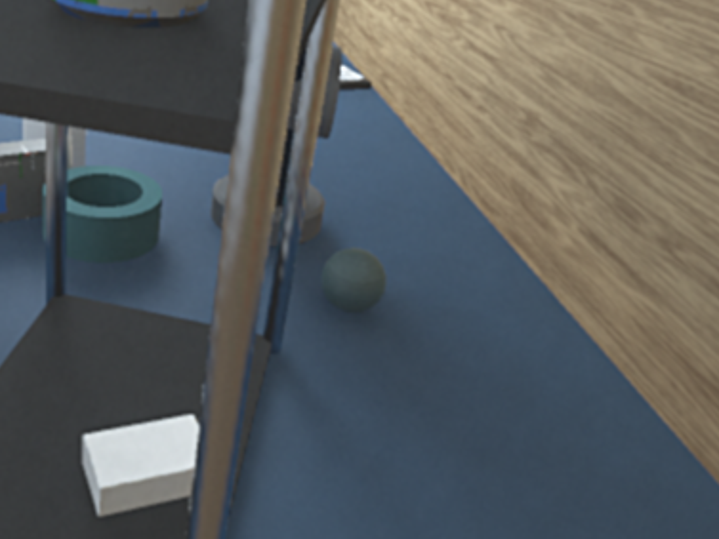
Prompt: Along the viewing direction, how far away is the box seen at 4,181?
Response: 69.4 centimeters

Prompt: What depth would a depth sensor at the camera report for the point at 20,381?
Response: 51.7 centimeters

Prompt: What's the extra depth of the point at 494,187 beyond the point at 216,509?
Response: 77.6 centimeters

